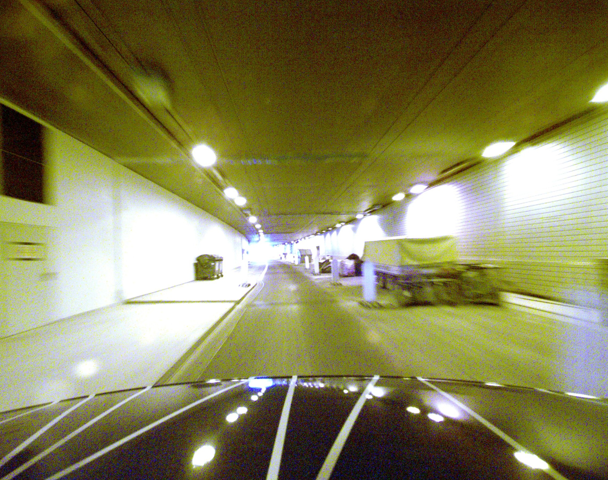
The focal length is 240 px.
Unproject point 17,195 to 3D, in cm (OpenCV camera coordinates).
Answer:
(-541, -84, 442)

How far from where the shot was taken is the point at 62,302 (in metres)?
5.14

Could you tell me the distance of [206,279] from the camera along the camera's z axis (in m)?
13.6

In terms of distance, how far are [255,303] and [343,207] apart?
972cm

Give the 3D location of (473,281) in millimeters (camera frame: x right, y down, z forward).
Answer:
(4455, 1115, 6530)

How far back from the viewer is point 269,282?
1383cm

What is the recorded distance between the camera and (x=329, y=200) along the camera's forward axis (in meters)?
13.1

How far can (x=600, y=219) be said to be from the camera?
5404 mm

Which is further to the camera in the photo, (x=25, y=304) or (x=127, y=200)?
(x=127, y=200)

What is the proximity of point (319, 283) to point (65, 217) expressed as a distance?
10.1m

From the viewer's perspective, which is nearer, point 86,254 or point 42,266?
point 42,266

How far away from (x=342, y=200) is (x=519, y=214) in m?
7.64

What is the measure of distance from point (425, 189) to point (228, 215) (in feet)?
39.9

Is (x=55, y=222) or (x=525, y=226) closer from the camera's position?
(x=55, y=222)

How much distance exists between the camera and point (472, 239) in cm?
895

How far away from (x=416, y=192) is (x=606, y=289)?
25.5 ft

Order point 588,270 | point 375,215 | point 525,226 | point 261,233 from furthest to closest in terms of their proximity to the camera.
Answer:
1. point 261,233
2. point 375,215
3. point 525,226
4. point 588,270

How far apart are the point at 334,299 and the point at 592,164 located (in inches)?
272

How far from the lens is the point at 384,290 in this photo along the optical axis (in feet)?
30.6

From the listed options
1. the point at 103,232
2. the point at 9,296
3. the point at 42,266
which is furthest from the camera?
the point at 103,232

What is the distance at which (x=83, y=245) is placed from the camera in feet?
19.1

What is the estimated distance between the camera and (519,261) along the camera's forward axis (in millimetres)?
7169

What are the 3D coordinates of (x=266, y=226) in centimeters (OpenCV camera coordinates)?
(-381, -137, 2446)
